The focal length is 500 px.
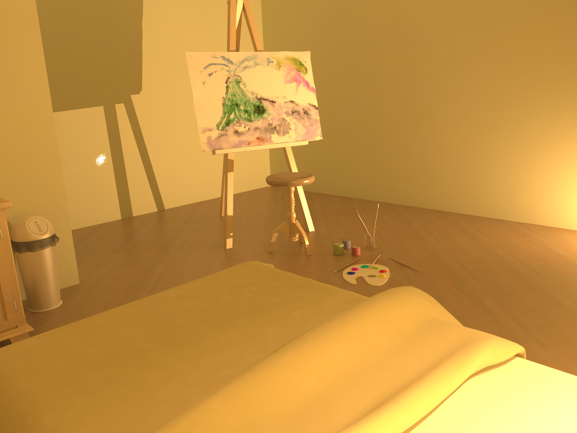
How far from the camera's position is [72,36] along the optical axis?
4298mm

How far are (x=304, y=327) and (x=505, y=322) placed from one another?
134cm

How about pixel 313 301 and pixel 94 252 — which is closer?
pixel 313 301

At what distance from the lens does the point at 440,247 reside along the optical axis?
359 centimetres

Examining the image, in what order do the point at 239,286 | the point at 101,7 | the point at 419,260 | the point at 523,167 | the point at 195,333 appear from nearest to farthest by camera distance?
the point at 195,333
the point at 239,286
the point at 419,260
the point at 523,167
the point at 101,7

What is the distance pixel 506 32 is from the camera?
3906mm

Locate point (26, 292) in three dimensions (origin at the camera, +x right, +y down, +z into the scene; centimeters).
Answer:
(-146, 42, 278)

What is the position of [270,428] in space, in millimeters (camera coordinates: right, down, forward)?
(-39, 463, 1094)

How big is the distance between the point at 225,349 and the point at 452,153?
354cm

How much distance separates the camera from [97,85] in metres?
4.50

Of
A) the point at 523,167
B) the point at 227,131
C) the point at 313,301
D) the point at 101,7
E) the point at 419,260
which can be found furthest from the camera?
the point at 101,7

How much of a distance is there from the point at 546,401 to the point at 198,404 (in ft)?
2.72

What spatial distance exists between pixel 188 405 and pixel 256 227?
317cm

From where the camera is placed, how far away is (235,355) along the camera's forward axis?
140cm

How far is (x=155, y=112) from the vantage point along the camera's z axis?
4.96m

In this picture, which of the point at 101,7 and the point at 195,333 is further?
the point at 101,7

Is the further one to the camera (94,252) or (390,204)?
(390,204)

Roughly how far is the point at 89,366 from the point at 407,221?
11.0 feet

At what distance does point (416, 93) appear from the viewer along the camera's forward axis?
15.0 feet

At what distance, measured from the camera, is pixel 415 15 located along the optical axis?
441cm

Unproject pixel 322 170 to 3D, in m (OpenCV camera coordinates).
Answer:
(0.37, -0.51, 5.56)

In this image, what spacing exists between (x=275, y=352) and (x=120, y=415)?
393 millimetres

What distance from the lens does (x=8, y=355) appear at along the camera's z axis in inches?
57.5
